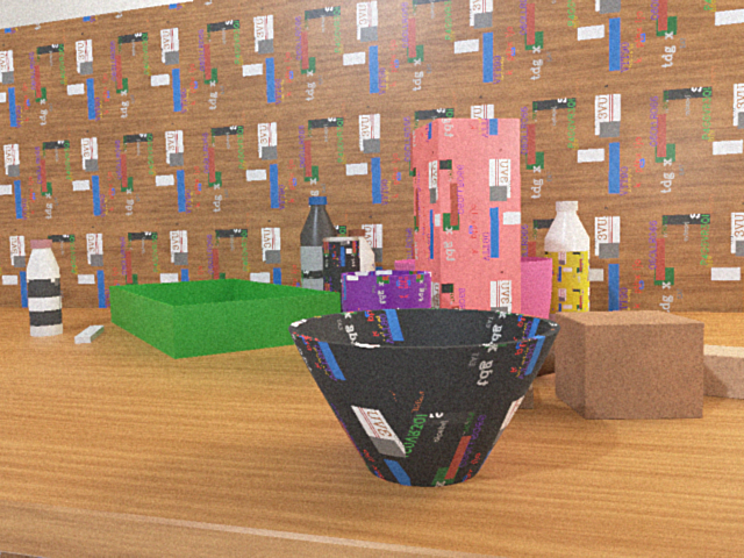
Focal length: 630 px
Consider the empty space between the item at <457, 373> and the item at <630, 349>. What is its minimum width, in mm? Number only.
76
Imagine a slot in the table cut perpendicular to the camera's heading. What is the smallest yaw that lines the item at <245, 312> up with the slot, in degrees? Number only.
57
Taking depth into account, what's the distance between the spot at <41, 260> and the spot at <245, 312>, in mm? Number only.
368
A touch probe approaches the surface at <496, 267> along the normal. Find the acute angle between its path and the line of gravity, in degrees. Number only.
90
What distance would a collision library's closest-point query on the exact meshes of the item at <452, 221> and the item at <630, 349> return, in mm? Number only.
161
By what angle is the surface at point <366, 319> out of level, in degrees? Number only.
66
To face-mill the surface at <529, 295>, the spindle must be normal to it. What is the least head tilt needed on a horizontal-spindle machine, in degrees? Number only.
4
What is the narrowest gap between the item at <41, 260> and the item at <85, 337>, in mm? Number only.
40
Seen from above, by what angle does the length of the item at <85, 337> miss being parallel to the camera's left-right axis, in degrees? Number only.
76
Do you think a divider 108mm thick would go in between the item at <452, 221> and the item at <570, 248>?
Yes.
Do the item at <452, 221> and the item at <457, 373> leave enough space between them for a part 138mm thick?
Yes.
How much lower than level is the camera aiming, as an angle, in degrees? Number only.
4
